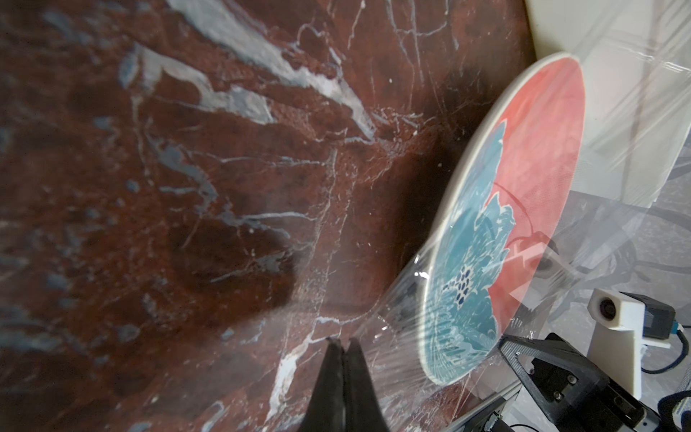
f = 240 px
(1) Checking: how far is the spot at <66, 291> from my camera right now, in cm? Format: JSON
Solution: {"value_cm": 6.2}
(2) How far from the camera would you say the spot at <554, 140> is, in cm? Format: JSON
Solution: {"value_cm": 17.6}
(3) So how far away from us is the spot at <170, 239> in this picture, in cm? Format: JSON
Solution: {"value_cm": 7.2}
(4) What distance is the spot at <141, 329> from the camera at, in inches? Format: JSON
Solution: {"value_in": 2.9}
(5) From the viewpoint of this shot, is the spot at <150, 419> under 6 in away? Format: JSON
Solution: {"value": true}
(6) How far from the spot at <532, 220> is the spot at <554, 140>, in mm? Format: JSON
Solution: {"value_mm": 68}
